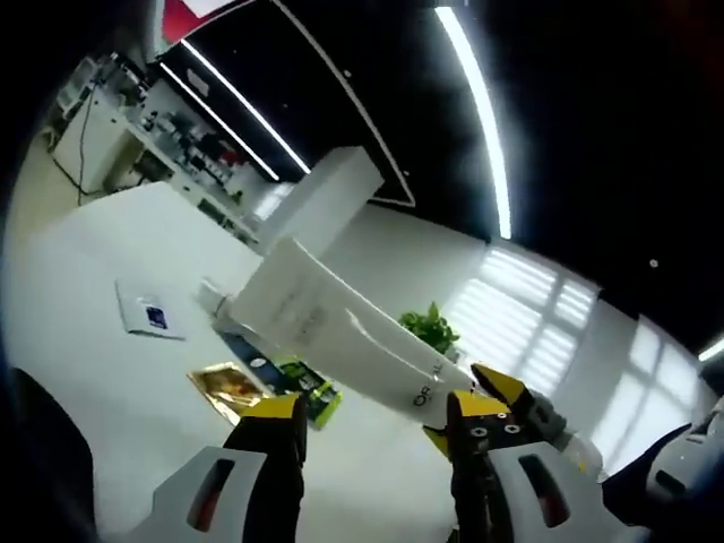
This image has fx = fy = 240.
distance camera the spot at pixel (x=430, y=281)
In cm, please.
Somewhere near 305.1 centimetres.
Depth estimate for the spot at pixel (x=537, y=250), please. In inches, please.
Estimated at 99.5 inches.
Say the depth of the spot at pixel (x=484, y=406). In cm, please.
Close to 8.2 centimetres.
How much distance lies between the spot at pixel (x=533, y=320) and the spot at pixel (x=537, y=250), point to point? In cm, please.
It's about 94.6 centimetres.
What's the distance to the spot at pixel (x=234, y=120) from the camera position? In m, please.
Roughly 3.554 metres.
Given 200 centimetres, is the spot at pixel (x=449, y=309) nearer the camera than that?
No.
